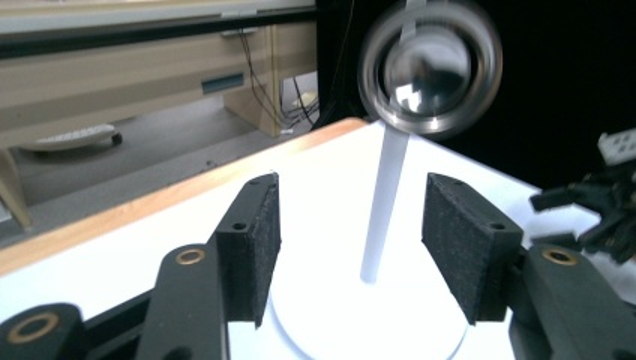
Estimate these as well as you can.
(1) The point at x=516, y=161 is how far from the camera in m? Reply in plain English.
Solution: 1.16m, roughly.
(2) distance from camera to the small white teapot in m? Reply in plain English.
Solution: I don't see a small white teapot.
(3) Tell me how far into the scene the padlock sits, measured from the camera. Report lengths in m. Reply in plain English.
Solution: I can't answer that: there isn't a padlock in the photo.
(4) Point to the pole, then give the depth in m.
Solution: x=381, y=203, 0.29m
